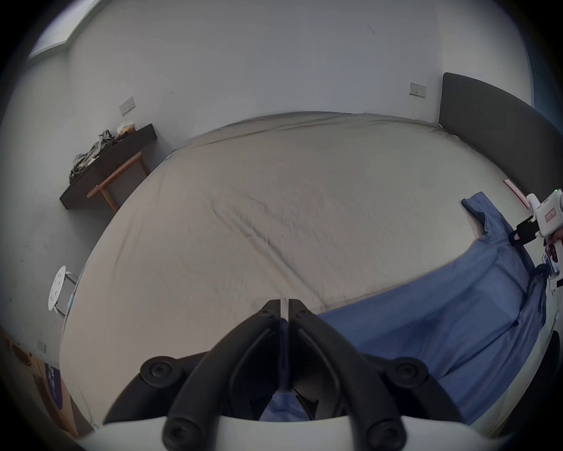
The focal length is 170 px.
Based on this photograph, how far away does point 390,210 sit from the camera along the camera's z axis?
288 millimetres

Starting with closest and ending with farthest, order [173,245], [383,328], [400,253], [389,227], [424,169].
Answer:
[383,328], [400,253], [389,227], [173,245], [424,169]

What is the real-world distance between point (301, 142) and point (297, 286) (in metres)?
0.53

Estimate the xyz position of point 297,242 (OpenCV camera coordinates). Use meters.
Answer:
(0.026, 0.028, 0.268)

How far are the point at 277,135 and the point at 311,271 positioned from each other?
632mm

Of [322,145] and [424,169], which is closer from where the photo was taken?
[424,169]

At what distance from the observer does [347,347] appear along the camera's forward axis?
5.7 centimetres

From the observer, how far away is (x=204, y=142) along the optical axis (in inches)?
32.10

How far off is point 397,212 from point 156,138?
1.52m

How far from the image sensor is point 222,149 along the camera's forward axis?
2.150 feet

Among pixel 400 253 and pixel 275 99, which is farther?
pixel 275 99

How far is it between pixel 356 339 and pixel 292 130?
78.9cm

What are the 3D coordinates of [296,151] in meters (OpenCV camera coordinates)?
(0.047, -0.238, 0.517)

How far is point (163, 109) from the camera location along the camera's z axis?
841 mm

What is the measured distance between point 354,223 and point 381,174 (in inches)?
8.26

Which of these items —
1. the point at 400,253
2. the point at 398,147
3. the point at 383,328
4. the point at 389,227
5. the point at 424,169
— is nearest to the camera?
the point at 383,328

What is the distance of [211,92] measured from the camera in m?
0.82

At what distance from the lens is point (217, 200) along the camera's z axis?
383mm

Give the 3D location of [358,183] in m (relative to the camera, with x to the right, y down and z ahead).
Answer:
(0.175, -0.097, 0.359)

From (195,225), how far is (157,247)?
10.3 centimetres

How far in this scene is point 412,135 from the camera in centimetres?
59.7

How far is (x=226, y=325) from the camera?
189mm

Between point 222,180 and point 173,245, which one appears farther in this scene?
point 222,180
